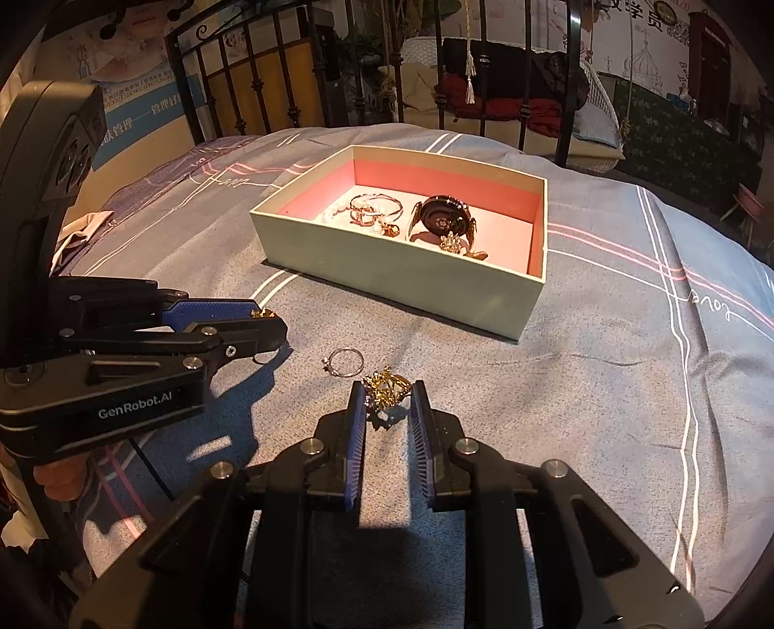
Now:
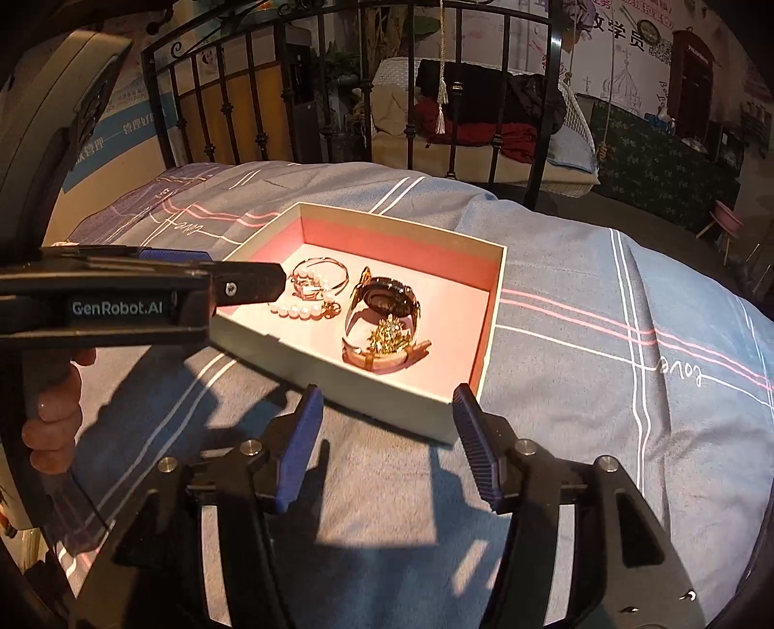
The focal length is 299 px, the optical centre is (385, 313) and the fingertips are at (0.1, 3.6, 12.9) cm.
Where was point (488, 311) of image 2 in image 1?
[536, 229]
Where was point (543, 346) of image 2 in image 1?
[586, 266]
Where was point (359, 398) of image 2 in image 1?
[427, 291]
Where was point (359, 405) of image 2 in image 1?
[426, 301]
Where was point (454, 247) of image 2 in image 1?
[500, 181]
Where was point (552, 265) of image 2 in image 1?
[587, 207]
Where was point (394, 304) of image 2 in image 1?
[452, 222]
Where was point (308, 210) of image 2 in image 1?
[361, 151]
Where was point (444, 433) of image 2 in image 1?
[512, 326]
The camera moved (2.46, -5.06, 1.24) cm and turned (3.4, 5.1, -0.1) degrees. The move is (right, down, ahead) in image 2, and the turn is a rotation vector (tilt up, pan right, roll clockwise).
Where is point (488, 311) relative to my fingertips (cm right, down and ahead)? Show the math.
Match in image 1: (536, 229)
Lens distortion: too large to triangulate
Estimated depth ≈ 20.4 cm
Right of the camera ≈ 7.4 cm
Down from the camera ≈ -0.1 cm
Offset = (right, down, depth) − fingertips = (7.4, -0.1, 20.4) − (0.1, 3.6, 12.9) = (7.3, -3.7, 7.5) cm
Between the fingers? no
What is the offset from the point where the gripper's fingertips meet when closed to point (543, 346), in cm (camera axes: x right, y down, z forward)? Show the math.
Match in image 1: (586, 266)
Lens distortion: too large to triangulate
Estimated depth ≈ 20.4 cm
Right of the camera ≈ 12.0 cm
Down from the camera ≈ 2.5 cm
Offset = (right, down, depth) − fingertips = (12.0, 2.5, 20.4) − (0.1, 3.6, 12.9) = (11.9, -1.1, 7.5) cm
Between the fingers? no
